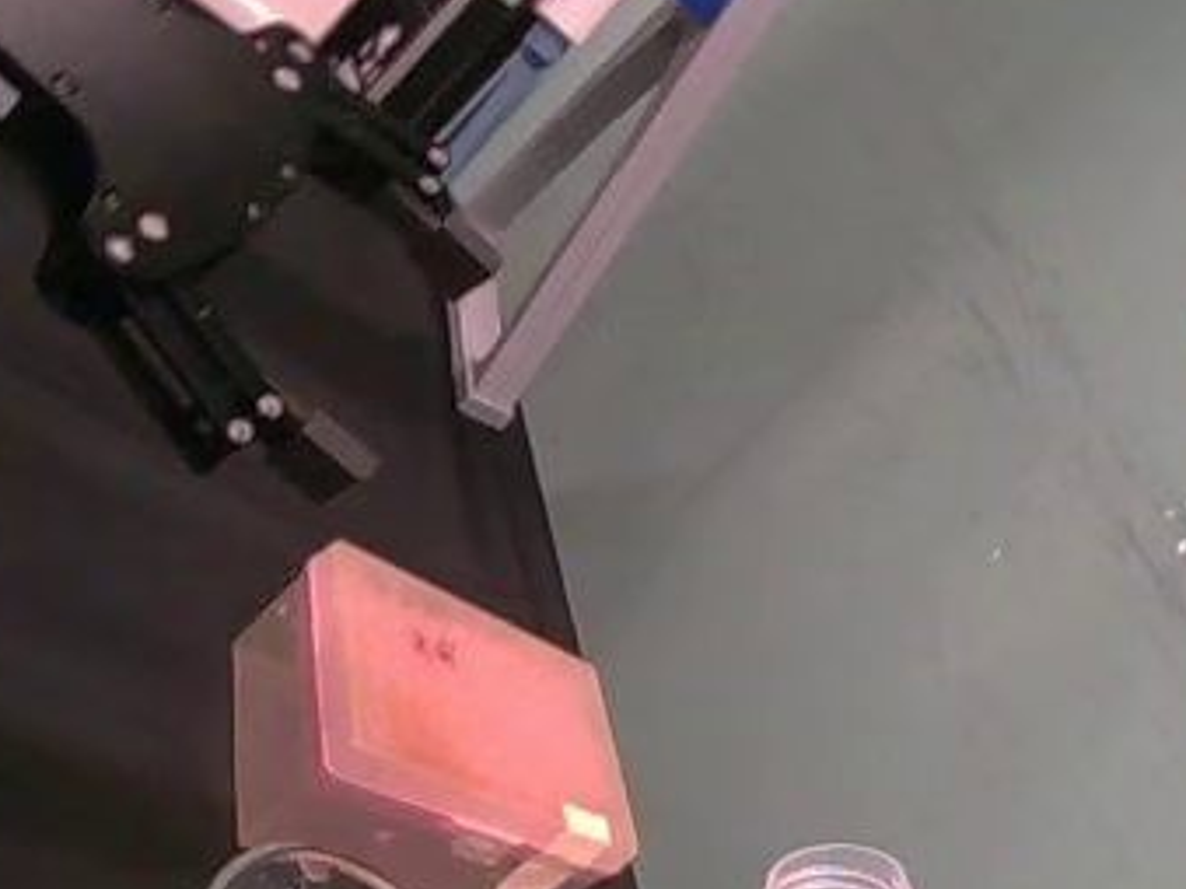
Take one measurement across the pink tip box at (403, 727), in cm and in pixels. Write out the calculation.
Physical size ≈ 12.6 cm
Edge pixels: (236, 676), (624, 795)
Size in pixels = sqrt((624 - 236)^2 + (795 - 676)^2) = 406 px
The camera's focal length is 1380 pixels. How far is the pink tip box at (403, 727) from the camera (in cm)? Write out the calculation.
Depth = focal length * physical size / size in pixels = 1380 * 12.6 / 406 = 42.8 cm
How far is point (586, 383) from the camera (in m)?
1.285
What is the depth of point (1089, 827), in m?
0.804
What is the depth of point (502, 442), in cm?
65.6
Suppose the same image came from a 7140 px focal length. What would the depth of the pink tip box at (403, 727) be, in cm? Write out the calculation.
Depth = focal length * physical size / size in pixels = 7140 * 12.6 / 406 = 221.6 cm
